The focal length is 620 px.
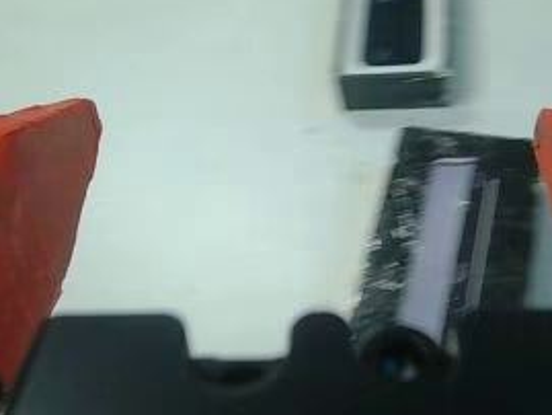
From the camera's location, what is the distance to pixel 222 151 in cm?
27.8

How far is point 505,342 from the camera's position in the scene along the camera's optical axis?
0.182 feet

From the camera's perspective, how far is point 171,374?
0.06 m

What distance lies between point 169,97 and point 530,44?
17.1cm

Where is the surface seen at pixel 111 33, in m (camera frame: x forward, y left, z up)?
(0.329, 0.087, 0.092)

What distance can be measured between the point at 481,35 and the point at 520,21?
0.02 m

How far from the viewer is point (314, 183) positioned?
0.26 meters

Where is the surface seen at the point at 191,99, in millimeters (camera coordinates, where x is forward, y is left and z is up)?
(298, 40, 52)

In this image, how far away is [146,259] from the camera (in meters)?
0.25

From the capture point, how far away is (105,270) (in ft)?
0.83

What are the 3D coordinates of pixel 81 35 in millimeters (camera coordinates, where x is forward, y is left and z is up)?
(332, 103, 91)

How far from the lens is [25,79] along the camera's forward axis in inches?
12.38

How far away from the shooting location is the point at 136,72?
312mm

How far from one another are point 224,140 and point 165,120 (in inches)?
1.30

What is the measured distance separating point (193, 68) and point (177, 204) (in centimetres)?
8.0

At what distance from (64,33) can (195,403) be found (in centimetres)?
31.9

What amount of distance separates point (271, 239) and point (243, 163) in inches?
1.66

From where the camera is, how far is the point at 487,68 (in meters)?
0.27
